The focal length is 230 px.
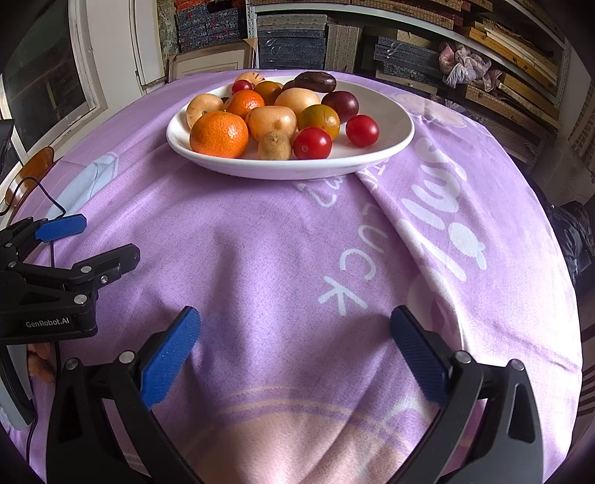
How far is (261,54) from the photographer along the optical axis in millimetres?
979

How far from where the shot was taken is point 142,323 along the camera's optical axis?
91mm

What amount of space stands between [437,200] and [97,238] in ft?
0.84

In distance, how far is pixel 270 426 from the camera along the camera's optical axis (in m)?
0.07

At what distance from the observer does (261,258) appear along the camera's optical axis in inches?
4.53

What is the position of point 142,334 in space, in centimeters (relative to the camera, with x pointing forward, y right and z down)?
(8.8, -7.5, 4.3)

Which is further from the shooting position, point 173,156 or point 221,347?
point 173,156

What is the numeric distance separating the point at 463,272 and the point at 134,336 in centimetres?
18.5

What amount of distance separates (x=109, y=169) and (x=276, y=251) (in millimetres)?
197

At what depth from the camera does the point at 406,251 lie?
0.12m

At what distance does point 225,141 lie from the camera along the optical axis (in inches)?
5.74

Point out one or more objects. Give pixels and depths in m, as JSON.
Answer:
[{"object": "purple cloth", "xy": [260, 242], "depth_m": 0.121}, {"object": "large orange", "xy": [218, 134], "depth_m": 0.143}]

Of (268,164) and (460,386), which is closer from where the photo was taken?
(460,386)

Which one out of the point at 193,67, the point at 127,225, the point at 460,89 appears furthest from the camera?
the point at 193,67

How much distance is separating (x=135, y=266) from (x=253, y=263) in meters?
0.07

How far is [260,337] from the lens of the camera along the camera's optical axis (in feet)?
0.30

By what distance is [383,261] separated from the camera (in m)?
0.12

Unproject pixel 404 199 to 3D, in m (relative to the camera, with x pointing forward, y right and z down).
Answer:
(0.145, 0.076, -0.033)
